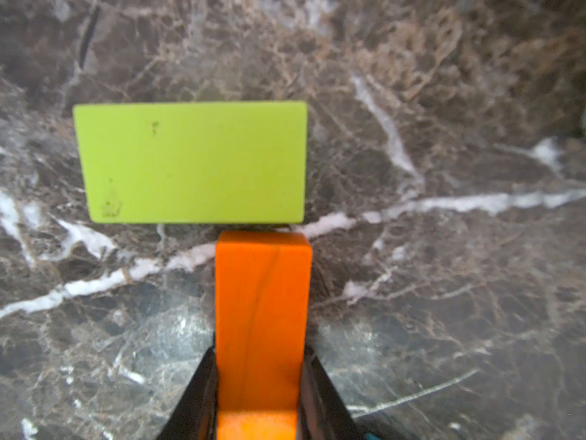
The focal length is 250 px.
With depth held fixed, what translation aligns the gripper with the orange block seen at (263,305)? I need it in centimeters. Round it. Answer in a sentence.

Shift 0 cm to the right and 3 cm up.

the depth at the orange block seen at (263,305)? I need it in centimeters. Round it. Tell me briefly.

Roughly 7 cm.

